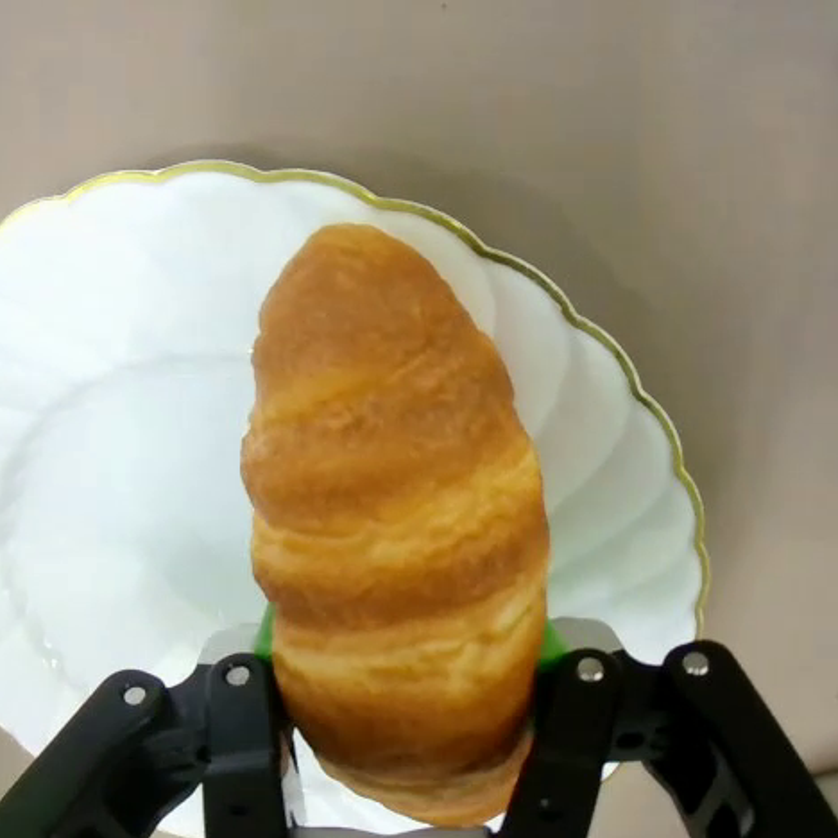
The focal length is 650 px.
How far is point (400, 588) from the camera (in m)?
0.09
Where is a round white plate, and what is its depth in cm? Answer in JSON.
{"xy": [63, 410], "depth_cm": 13.4}
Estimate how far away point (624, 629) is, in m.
0.14
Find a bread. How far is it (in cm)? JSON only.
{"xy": [393, 478], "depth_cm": 9.2}
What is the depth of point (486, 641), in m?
0.10
